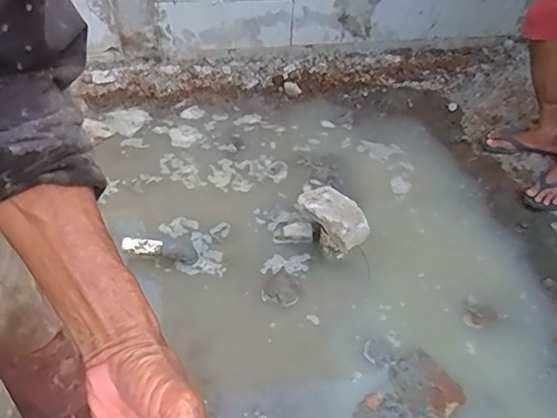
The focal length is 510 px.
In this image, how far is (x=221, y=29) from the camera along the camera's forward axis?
2.033 m

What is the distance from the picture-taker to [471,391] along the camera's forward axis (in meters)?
1.194

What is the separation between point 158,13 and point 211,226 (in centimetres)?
92.5

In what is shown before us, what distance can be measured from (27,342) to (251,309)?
0.726 meters

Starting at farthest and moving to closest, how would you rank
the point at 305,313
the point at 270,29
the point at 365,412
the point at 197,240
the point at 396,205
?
the point at 270,29 → the point at 396,205 → the point at 197,240 → the point at 305,313 → the point at 365,412

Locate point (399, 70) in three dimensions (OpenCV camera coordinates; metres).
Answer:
(0.515, -0.588, 2.189)

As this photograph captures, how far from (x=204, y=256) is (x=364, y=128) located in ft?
2.960

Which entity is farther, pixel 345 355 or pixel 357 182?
pixel 357 182

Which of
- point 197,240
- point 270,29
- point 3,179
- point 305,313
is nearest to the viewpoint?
point 3,179

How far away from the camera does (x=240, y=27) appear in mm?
2035

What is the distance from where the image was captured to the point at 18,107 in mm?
368

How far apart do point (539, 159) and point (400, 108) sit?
0.536m

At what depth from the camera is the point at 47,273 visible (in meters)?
0.385

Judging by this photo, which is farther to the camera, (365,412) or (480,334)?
(480,334)

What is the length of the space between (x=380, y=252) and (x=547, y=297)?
0.465m

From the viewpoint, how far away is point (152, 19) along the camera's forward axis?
193.2cm

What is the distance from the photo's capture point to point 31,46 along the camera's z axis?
1.125 feet

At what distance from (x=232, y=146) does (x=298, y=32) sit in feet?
2.114

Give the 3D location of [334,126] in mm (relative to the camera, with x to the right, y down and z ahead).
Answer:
(204, -304, 1888)

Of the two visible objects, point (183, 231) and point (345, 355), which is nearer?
point (345, 355)

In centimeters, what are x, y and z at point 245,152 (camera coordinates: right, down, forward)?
(-11.2, -19.4, 177.0)

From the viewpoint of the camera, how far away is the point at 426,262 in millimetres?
1466

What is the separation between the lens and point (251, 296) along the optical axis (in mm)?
1344
